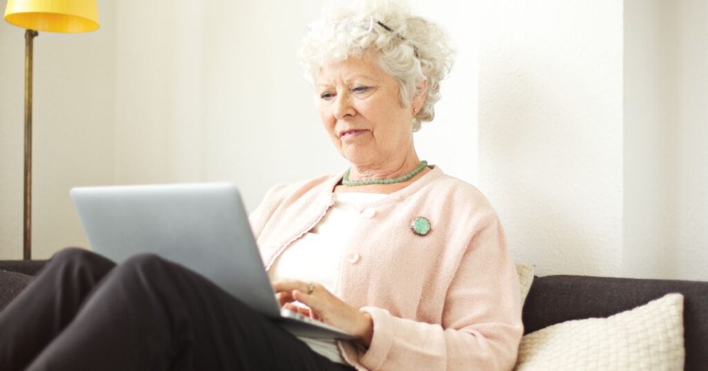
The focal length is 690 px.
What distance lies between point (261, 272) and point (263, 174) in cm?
144

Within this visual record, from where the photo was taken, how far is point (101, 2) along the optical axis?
277 centimetres

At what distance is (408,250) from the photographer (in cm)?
136

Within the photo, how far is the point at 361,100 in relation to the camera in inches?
60.4

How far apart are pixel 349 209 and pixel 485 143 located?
0.40 m

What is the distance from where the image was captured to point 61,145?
2678 millimetres

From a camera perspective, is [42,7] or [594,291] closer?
[594,291]

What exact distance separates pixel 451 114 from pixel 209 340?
113 centimetres

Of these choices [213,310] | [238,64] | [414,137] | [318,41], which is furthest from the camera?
[238,64]

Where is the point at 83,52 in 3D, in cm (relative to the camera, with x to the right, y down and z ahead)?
(-108, -53, 272)

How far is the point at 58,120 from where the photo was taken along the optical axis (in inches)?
105

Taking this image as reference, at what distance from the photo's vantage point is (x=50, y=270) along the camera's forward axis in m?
1.03

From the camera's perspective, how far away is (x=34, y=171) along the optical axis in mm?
2596

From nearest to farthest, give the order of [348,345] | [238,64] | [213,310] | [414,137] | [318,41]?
[213,310]
[348,345]
[318,41]
[414,137]
[238,64]

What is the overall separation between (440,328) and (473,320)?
0.29 ft

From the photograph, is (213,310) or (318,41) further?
(318,41)

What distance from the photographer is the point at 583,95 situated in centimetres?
151

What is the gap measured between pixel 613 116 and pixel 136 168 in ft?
6.41

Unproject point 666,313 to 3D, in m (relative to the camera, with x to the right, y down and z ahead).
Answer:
(0.55, 0.22, 1.20)

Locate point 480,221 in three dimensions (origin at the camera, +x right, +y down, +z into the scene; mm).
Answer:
(251, 71, 1359)

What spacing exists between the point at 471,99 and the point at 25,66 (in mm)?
1512

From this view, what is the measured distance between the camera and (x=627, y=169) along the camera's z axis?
147 cm

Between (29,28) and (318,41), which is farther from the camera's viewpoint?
(29,28)
